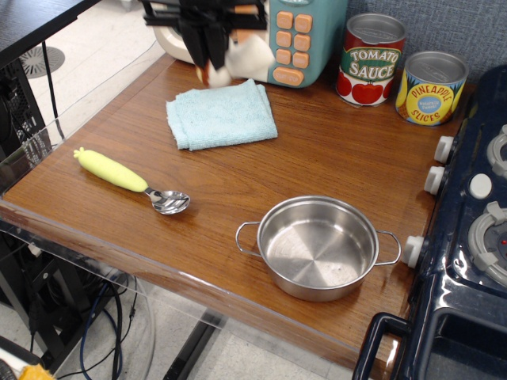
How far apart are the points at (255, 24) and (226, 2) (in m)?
0.029
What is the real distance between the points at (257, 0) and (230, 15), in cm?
3.0
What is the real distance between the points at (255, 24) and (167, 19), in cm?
7.1
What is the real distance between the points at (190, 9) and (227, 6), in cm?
2.9
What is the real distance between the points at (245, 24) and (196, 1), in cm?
4.2
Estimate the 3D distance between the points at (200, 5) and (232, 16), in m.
0.029
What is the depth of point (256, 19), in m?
0.372
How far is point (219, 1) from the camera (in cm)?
35.9
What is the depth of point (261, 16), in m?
0.369
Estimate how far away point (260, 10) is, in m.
0.364
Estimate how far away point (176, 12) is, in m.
0.386
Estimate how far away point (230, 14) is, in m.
0.378
